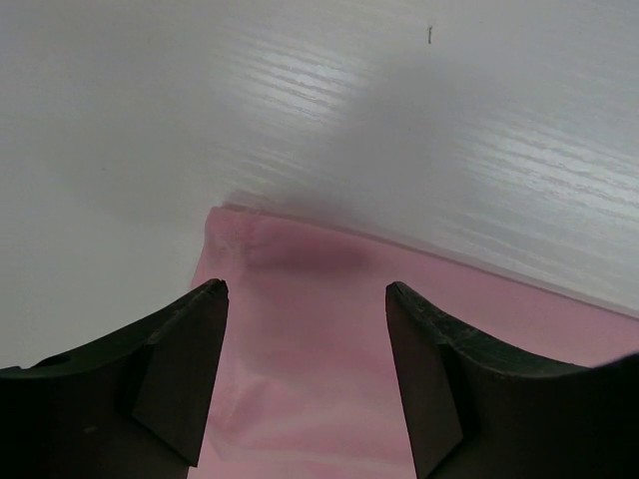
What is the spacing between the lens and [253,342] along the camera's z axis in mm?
198

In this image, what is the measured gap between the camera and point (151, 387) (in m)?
0.085

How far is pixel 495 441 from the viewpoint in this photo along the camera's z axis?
61mm

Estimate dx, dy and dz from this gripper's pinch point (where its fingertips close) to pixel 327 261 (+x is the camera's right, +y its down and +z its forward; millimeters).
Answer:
(8, -9, 31)

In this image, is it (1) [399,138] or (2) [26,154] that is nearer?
(1) [399,138]

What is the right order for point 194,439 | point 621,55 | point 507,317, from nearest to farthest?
point 194,439 → point 621,55 → point 507,317

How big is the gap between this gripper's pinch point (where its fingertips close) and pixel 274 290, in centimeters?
4.3

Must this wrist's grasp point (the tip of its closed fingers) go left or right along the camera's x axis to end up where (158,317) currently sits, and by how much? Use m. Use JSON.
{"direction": "left", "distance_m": 0.038}

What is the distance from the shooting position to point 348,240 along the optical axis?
0.176 m

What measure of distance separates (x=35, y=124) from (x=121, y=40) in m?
0.059

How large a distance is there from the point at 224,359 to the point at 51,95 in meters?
0.148

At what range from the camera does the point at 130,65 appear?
165 millimetres

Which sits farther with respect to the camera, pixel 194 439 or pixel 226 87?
pixel 226 87

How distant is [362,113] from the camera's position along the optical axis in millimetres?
160

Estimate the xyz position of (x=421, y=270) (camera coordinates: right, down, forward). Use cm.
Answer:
(4.5, 1.2, 17.6)

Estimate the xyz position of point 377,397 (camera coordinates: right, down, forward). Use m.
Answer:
(0.028, 0.078, 0.198)

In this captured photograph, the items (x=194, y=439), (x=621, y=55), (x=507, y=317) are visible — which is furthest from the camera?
(x=507, y=317)

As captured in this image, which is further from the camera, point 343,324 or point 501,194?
point 343,324

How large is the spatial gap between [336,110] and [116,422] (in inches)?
5.23

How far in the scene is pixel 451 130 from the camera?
0.515ft

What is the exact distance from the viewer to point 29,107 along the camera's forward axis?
0.176 m

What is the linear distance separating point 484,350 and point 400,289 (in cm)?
5.2

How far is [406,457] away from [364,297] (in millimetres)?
96

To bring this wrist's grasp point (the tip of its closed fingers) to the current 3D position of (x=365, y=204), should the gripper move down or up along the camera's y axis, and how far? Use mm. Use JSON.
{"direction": "up", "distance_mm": 34}

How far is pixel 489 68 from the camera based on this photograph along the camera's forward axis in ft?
0.488

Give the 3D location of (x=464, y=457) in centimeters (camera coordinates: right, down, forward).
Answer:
(2.7, 4.0, 7.4)

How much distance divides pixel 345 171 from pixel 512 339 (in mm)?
109
